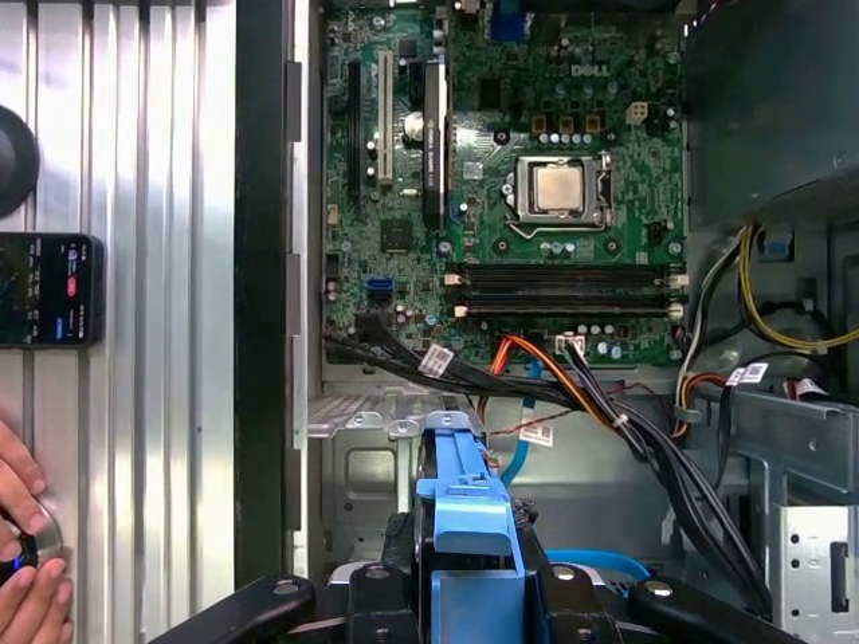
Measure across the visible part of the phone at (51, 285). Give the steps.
True size ≈ 7.8 cm
Endpoints: (51, 234), (51, 348)
Size in the image = 348 - 234 = 114 px
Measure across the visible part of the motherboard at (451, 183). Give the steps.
True size ≈ 24.3 cm
Endpoints: (325, 183), (682, 183)
Size in the image = 682 - 325 = 357 px
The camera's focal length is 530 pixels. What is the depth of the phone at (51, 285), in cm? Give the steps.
Distance from the camera = focal length * true size / size in the image = 530 * 7.8 / 114 = 36.3 cm
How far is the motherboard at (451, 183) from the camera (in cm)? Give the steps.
Distance from the camera = focal length * true size / size in the image = 530 * 24.3 / 357 = 36.1 cm
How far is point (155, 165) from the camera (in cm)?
37.5
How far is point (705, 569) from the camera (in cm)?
34.0
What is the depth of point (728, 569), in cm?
24.9
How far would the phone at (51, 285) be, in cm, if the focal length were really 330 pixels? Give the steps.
Distance from the camera = focal length * true size / size in the image = 330 * 7.8 / 114 = 22.6 cm
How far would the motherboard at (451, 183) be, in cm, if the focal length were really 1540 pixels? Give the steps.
Distance from the camera = focal length * true size / size in the image = 1540 * 24.3 / 357 = 104.8 cm
